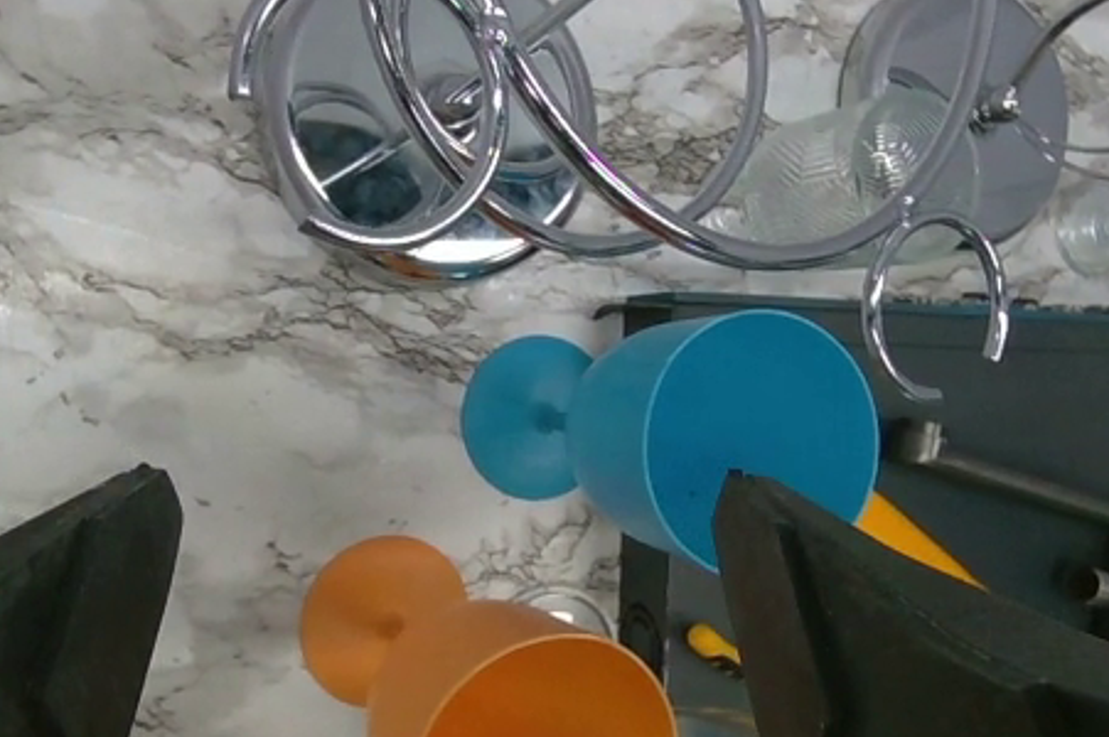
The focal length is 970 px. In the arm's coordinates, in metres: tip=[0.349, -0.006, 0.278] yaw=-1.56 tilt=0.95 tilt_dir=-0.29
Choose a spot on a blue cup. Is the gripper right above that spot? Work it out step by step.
Blue cup: pixel (694, 401)
Where the gripper would land: (228, 429)
Offset right in the picture ≈ 0.153 m
Offset up in the picture ≈ 0.011 m
Picture right, in the arm's axes = (cos(yaw), sin(yaw)) = (cos(-1.56), sin(-1.56)) = (0.011, -1.000)
Picture up, in the arm's axes = (-sin(yaw), cos(yaw)) = (1.000, 0.011)
Move = offset right × picture right + offset up × picture up = 0.153 × (0.011, -1.000) + 0.011 × (1.000, 0.011) = (0.013, -0.153) m
Goal = tip + move = (0.349, -0.006) + (0.013, -0.153) = (0.362, -0.159) m
Length of the move = √(0.013² + (-0.153)²) = 0.154 m
Lined up (within 0.02 m)? 0.154 ≥ 0.02, so no
